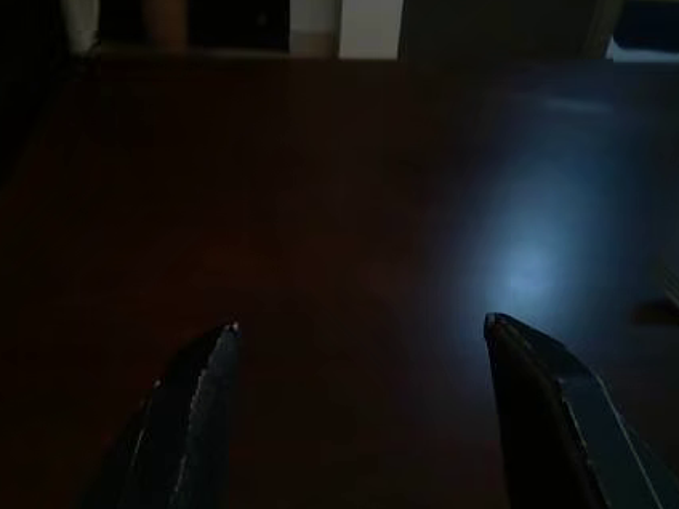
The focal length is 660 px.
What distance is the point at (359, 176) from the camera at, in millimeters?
The camera is 376 mm from the point at (359, 176).
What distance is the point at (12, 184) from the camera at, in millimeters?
The camera is 354 mm from the point at (12, 184).
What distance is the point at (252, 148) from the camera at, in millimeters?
The camera is 395 mm from the point at (252, 148).
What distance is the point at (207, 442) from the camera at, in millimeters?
The camera is 81 mm from the point at (207, 442).
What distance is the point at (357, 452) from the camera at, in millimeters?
The camera is 227 mm from the point at (357, 452).
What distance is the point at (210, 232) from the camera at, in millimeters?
The camera is 325 mm from the point at (210, 232).
